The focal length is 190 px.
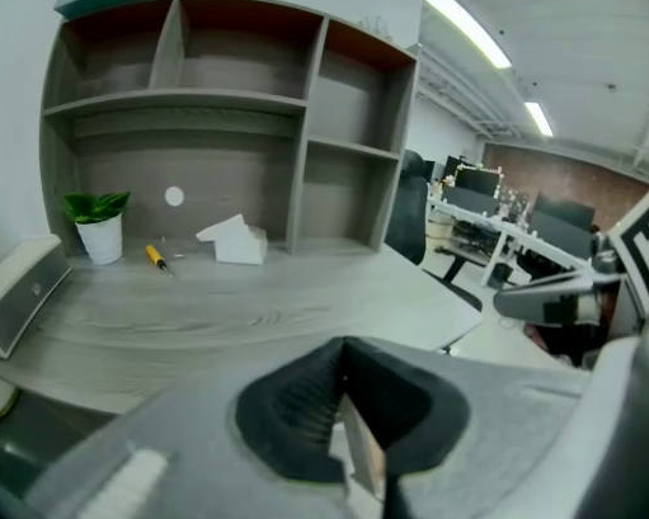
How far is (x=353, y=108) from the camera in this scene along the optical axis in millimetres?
442

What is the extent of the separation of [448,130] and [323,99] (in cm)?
461.7

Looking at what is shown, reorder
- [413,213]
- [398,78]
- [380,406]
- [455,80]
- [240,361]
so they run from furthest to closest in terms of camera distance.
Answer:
[455,80], [413,213], [398,78], [240,361], [380,406]

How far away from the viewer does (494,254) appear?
1.73 meters

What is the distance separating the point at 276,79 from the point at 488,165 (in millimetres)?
5897

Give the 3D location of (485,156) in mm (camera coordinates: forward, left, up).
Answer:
(3710, -4297, 2695)

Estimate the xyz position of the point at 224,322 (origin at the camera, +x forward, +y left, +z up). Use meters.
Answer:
(0.259, 0.145, -0.093)

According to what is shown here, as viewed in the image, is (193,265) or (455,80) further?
(455,80)

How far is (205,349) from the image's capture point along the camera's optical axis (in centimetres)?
21.6

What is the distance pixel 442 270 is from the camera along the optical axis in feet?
7.07

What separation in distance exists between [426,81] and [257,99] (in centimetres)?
398.5

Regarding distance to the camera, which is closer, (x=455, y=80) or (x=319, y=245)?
(x=319, y=245)

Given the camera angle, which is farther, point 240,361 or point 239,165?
point 239,165

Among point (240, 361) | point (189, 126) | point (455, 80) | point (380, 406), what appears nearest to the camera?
point (380, 406)

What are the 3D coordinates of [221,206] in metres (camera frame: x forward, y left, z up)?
(0.469, 0.275, 0.138)

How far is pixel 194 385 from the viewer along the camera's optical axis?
17.3 cm

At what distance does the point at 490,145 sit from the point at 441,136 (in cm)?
190.9

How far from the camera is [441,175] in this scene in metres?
3.65

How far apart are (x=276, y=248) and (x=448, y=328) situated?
426mm

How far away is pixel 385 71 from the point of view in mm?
395

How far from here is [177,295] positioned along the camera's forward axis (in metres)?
0.28

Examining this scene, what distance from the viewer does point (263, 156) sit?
44.6 cm

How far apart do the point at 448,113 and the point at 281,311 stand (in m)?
5.08
